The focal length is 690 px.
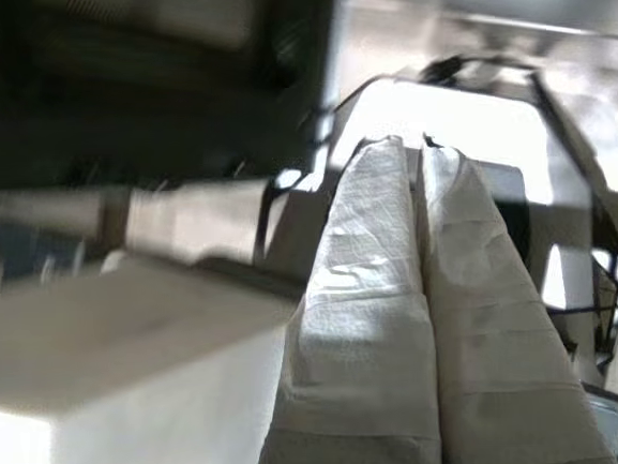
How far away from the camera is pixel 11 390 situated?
327 millimetres

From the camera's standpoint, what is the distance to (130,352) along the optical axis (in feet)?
1.277

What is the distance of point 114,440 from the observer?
1.132ft

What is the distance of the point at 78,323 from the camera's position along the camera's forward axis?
411mm

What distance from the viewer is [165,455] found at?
380 mm

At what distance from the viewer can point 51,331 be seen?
0.395m

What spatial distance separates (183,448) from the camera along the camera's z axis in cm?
39.4
